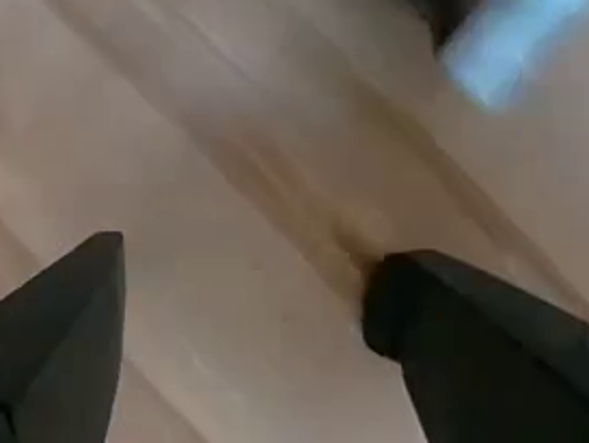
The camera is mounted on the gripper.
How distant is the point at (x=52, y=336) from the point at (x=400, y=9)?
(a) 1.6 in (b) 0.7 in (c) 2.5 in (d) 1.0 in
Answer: (c)
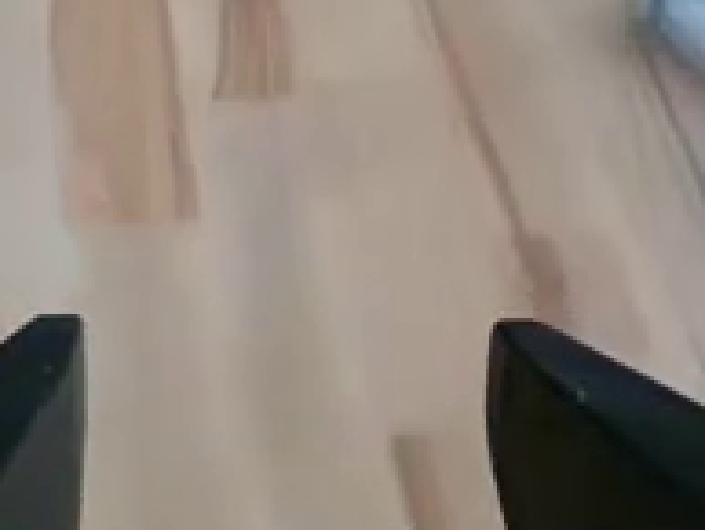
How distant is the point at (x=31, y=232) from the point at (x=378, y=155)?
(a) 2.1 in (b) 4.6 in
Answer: (b)
